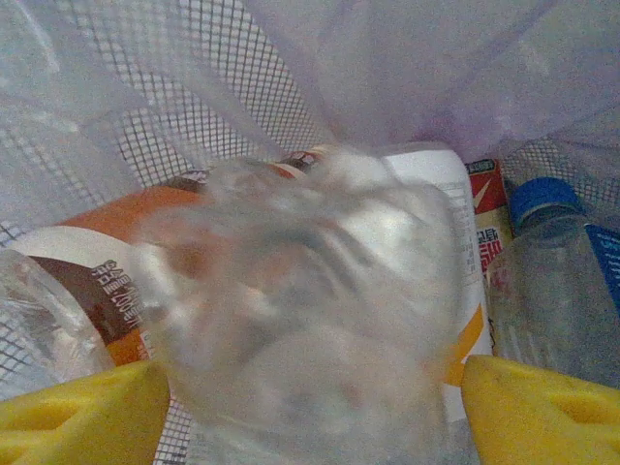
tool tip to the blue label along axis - 56 mm.
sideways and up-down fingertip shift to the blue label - 109 mm to the right; 10 mm up.
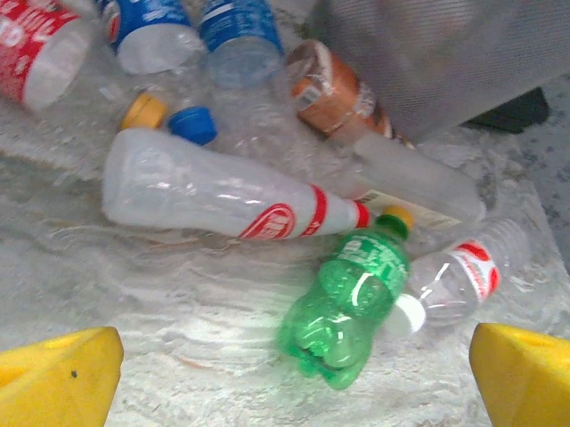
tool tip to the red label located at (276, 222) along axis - 137 mm.
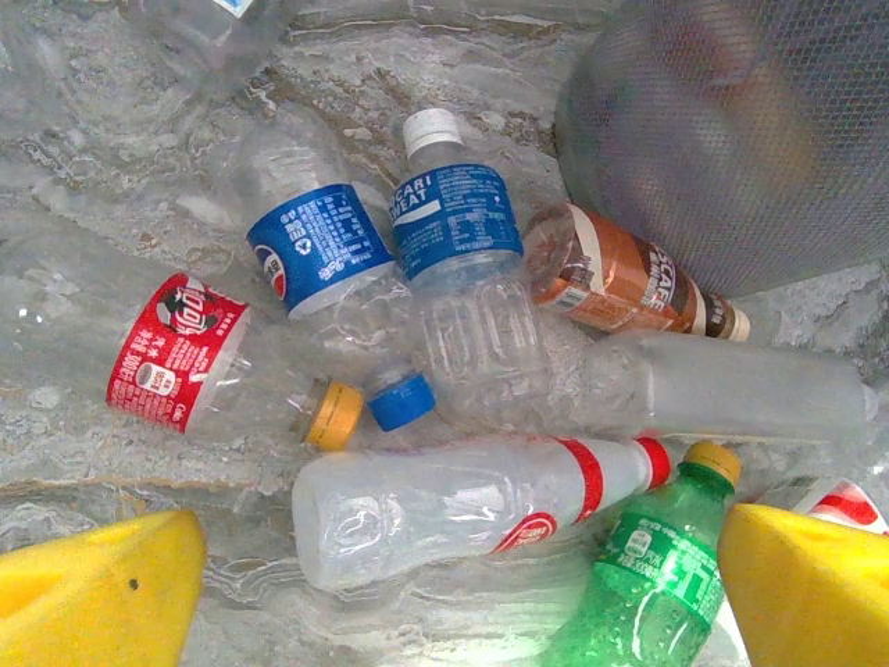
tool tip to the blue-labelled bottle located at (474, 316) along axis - 167 mm.
